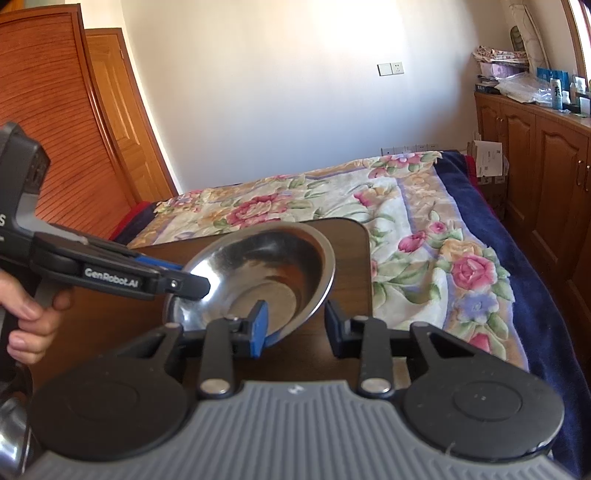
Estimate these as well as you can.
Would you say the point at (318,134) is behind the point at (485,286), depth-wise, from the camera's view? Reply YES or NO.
YES
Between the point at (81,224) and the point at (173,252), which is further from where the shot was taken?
point at (81,224)
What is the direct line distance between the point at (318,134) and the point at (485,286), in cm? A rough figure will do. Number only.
156
